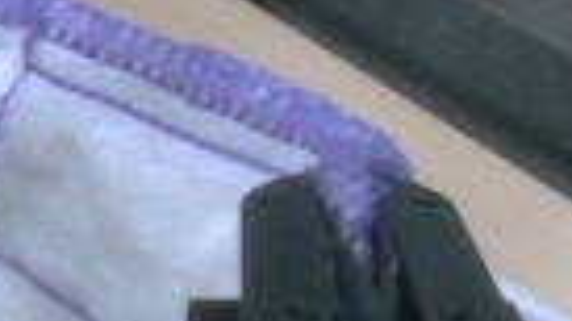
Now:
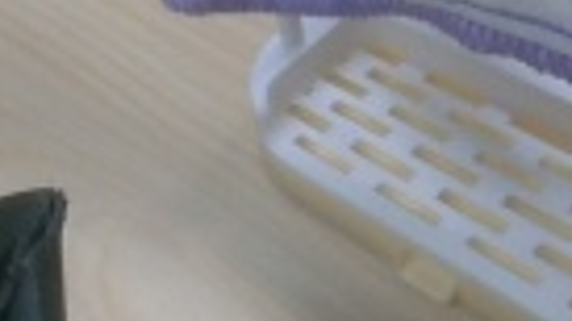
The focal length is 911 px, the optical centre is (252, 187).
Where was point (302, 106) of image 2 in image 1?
out of view
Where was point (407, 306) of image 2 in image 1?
out of view
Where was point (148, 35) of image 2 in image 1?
out of view
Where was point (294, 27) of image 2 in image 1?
out of view
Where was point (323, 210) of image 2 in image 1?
out of view
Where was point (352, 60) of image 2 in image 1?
out of view
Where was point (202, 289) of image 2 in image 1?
out of view
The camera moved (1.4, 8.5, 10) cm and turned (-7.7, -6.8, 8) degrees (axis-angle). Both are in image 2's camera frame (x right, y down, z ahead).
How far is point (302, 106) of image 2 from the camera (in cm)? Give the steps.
Match in image 1: out of view, so can't triangulate
Estimated depth ≈ 28.6 cm
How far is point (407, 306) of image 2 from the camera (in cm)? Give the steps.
Match in image 1: out of view, so can't triangulate
Estimated depth ≈ 25.2 cm
